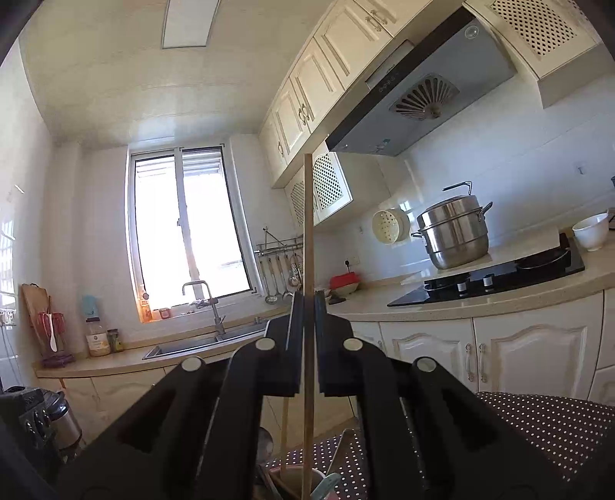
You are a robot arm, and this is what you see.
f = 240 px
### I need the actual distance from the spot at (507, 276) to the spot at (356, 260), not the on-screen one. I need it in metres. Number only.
1.32

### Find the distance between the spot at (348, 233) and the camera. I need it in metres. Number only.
1.88

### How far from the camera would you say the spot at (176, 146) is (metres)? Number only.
1.78

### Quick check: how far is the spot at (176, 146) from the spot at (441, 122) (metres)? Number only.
2.05

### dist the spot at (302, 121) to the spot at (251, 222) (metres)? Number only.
0.86

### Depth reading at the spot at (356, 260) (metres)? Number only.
1.85

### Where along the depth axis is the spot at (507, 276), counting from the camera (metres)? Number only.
0.57

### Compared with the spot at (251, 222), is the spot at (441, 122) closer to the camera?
yes

